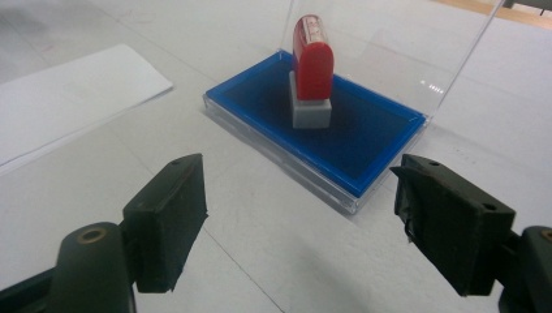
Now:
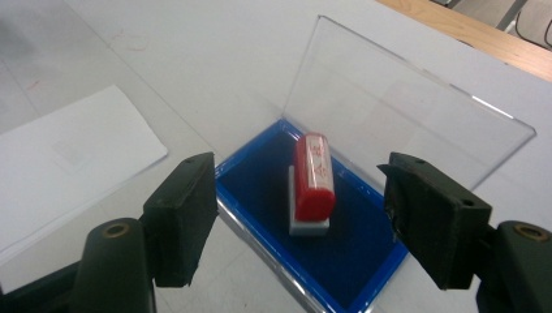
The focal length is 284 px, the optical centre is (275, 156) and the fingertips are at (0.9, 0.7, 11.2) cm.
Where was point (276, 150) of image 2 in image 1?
[276, 72]
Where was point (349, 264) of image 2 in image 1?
[355, 146]
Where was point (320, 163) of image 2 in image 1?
[317, 31]
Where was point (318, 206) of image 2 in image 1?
[318, 68]
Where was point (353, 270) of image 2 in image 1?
[359, 150]
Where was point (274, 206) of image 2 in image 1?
[276, 109]
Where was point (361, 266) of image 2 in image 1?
[367, 147]
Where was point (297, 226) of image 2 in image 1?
[300, 109]
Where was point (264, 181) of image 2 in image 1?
[266, 92]
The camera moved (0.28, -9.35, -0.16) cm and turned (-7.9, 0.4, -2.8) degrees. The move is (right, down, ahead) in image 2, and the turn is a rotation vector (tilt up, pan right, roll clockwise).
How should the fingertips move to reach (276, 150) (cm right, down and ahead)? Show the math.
In image 1: (276, 72)
Lens distortion: small
With the camera's turn undone = (276, 72) rotated by (7.9, -0.4, 2.8) degrees = (279, 27)
Parallax in y = 27 - 150 = -123 px
Pixels from centre = 27 - 156 = -129 px
Depth = (focal length * move down - pixels from centre * move ahead) / parallax = (284 * (-9.35) - (-129) * (-0.16)) / (-123) = (-2655.4 - 20.64) / (-123) = -2676.04 / (-123) = 21.8 cm
Right of the camera = (x - centre x) * depth / focal length = (276 - 275) * 21.8 / 284 = 0.1 cm
Down from the camera = (y - centre y) * depth / focal length = (150 - 156) * 21.8 / 284 = -0.5 cm
Offset = (right, down, depth) - fingertips = (0.1, -0.5, 21.8) - (0.9, 0.7, 11.2) = (-0.8, -1.2, 10.6) cm
Between the fingers? no
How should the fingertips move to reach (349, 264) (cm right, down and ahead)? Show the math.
In image 1: (355, 146)
Lens distortion: small
With the camera's turn undone = (355, 146) rotated by (7.9, -0.4, 2.8) degrees = (355, 110)
Parallax in y = 110 - 264 = -154 px
Pixels from centre = 110 - 156 = -46 px
Depth = (focal length * move down - pixels from centre * move ahead) / parallax = (284 * (-9.35) - (-46) * (-0.16)) / (-154) = (-2655.4 - 7.36) / (-154) = -2662.76 / (-154) = 17.3 cm
Right of the camera = (x - centre x) * depth / focal length = (349 - 275) * 17.3 / 284 = 4.5 cm
Down from the camera = (y - centre y) * depth / focal length = (264 - 156) * 17.3 / 284 = 6.6 cm
Offset = (right, down, depth) - fingertips = (4.5, 6.6, 17.3) - (0.9, 0.7, 11.2) = (3.6, 5.9, 6.1) cm
Between the fingers? no
